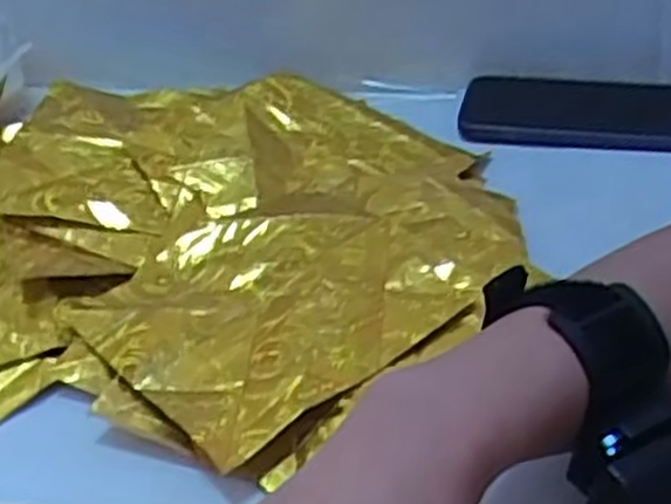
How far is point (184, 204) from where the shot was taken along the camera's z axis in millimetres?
518

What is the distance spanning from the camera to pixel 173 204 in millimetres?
517

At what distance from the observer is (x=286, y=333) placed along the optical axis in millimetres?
419

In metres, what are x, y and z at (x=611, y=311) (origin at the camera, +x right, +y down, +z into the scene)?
(0.096, 0.021, 0.321)

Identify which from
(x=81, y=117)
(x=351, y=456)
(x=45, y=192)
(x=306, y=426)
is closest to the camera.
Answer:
(x=351, y=456)

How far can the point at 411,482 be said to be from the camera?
26.1 centimetres

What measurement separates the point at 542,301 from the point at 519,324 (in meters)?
0.013

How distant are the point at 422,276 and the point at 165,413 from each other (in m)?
0.136

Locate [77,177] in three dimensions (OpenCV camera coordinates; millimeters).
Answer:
(-144, -42, 526)

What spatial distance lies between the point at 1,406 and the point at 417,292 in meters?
0.198

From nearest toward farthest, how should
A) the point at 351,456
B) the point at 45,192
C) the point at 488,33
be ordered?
the point at 351,456 < the point at 45,192 < the point at 488,33

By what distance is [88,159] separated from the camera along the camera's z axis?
1.770 ft

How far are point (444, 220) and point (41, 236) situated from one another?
214mm

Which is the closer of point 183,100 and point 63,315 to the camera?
point 63,315

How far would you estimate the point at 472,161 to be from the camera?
55.3cm

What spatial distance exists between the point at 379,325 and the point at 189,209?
138 millimetres

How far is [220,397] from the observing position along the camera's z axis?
401 mm

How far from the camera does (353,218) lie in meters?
0.473

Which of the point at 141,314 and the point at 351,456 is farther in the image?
the point at 141,314

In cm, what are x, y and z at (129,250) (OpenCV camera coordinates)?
(-10.8, -0.1, 49.2)

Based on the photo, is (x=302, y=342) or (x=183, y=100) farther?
(x=183, y=100)

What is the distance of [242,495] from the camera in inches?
14.79

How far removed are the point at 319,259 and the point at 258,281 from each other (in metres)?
0.031
